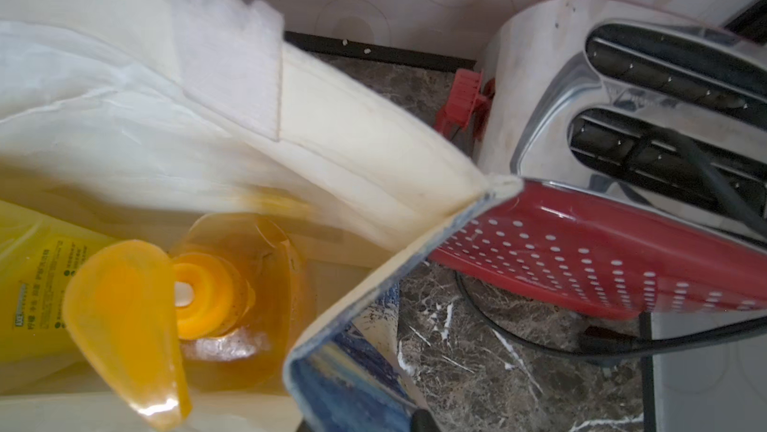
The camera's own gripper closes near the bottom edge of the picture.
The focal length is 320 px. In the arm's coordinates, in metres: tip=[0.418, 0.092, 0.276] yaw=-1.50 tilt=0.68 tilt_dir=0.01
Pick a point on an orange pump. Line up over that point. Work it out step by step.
Orange pump: pixel (228, 286)
Where the gripper would land: (367, 429)
Gap right in the picture: about -0.060 m
Gap up in the picture: about 0.042 m
Picture right, in the arm's axes = (cos(yaw), sin(yaw)) = (cos(-1.50), sin(-1.50)) = (0.071, -0.997)
Picture up, in the arm's axes = (-sin(yaw), cos(yaw)) = (0.997, 0.071)
Move = gap right * picture right + gap up * picture up = -0.060 * (0.071, -0.997) + 0.042 * (0.997, 0.071) = (0.038, 0.063) m
New position = tip + move = (0.418, 0.092) + (0.038, 0.063) = (0.456, 0.155) m
Distance to move = sqrt(0.038^2 + 0.063^2) = 0.074 m
Lined up before the move (within 0.02 m)? 0.074 >= 0.02, so no
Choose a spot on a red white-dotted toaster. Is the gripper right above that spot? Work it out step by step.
Red white-dotted toaster: pixel (625, 241)
Where the gripper would land: (367, 429)
Gap right in the picture: about 0.164 m
Gap up in the picture: about 0.077 m
Picture right, in the arm's axes = (cos(yaw), sin(yaw)) = (cos(-1.50), sin(-1.50)) = (0.071, -0.997)
Picture up, in the arm's axes = (-sin(yaw), cos(yaw)) = (0.997, 0.071)
Move = gap right * picture right + gap up * picture up = 0.164 * (0.071, -0.997) + 0.077 * (0.997, 0.071) = (0.088, -0.158) m
New position = tip + move = (0.418, 0.092) + (0.088, -0.158) = (0.506, -0.066) m
Distance to move = sqrt(0.088^2 + (-0.158)^2) = 0.181 m
Lined up (within 0.02 m)? 0.181 >= 0.02, so no
